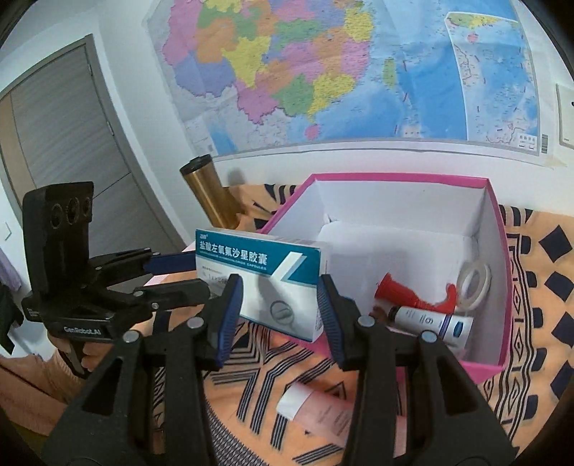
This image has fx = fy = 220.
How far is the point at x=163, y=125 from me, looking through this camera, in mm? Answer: 765 mm.
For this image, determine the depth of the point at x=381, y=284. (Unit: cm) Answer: 23.8 cm.
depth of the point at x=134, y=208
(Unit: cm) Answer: 120.0 cm.
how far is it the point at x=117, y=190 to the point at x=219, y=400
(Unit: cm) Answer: 136.2 cm.
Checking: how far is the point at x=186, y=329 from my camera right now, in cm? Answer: 7.0 cm.
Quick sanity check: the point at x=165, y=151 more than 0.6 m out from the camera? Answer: Yes.
